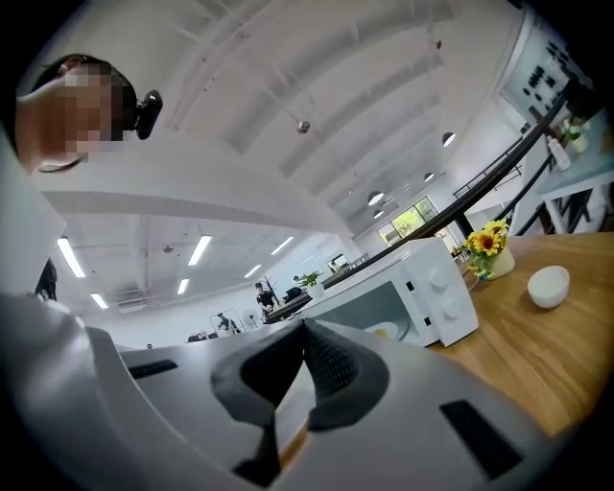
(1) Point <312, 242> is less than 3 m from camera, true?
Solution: no
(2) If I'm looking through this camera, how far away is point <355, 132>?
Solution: 2.81 m
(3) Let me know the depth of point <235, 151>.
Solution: 2.07 m
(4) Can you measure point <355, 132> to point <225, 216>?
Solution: 3.45 m
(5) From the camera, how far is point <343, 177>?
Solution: 3.98 m
